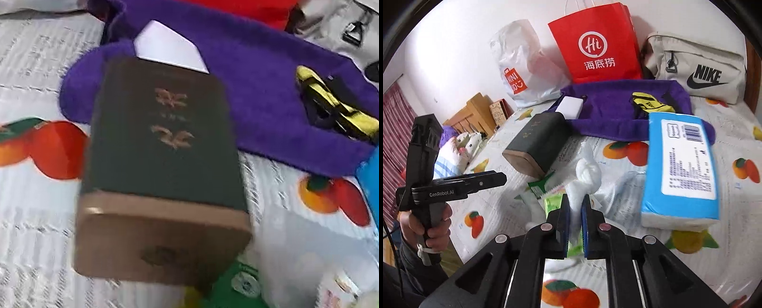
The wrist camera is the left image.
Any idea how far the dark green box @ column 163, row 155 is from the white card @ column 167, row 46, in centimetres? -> ~14.3 cm
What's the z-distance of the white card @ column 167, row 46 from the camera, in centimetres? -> ~27.0 cm
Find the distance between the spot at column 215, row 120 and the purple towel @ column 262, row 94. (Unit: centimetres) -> ~17.8 cm
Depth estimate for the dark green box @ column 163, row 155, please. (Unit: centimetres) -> ~15.8 cm
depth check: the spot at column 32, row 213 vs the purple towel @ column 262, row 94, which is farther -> the purple towel @ column 262, row 94
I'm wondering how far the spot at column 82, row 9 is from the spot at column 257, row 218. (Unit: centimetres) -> ~31.7 cm
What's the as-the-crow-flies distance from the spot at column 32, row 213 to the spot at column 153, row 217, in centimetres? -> ~9.1 cm
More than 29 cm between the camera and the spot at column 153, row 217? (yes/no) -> no
